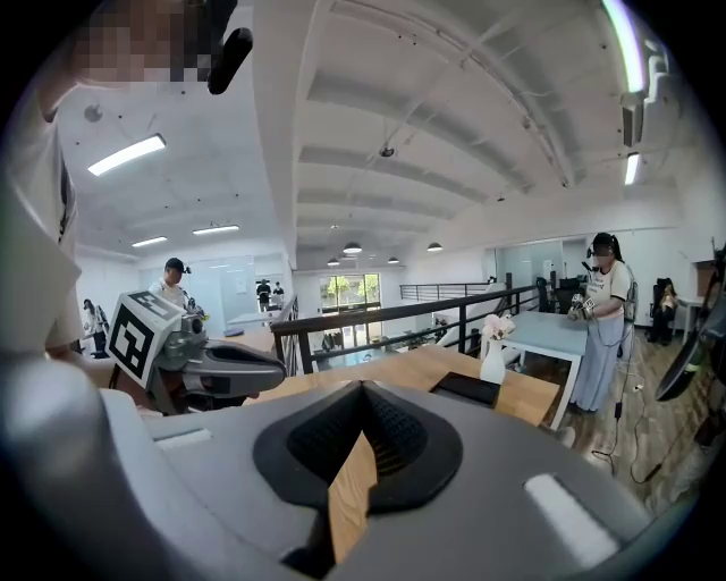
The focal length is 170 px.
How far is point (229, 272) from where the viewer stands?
4.445 metres

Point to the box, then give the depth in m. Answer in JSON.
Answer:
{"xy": [467, 388], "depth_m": 0.496}

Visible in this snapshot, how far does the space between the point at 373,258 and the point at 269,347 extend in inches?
237.72

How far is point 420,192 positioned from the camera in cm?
445.6

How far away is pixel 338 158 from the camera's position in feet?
9.330

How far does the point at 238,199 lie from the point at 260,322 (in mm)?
3516

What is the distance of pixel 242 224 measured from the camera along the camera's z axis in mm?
4483

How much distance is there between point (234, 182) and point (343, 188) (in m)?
2.661

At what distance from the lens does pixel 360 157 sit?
2.970 m

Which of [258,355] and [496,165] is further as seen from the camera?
[496,165]

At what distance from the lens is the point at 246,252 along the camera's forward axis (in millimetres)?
4675

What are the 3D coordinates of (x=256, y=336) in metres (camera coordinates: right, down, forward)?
(-1.091, 0.438, 1.574)

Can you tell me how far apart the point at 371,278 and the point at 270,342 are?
5.847 m

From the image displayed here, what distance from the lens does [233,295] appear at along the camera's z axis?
4.493m

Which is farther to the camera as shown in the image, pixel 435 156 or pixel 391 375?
pixel 435 156

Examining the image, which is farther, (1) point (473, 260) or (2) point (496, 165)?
(1) point (473, 260)

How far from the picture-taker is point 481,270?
17.818ft

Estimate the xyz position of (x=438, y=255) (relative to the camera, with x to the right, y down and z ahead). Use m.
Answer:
(3.271, -1.649, 6.994)
